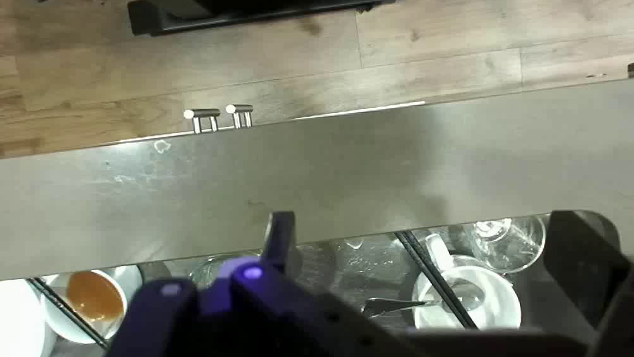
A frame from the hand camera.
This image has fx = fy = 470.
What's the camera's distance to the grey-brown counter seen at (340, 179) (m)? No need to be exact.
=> It's about 0.35 meters away.
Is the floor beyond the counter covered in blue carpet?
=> No, it looks like light brown wood.
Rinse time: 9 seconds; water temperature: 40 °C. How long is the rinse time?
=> The rinse time is 9 seconds.
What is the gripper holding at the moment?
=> Nothing that can be seen.
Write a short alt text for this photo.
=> A robot gripper hovers over a sink with cups and glassware, beside a grey counter edge and a wood floor.
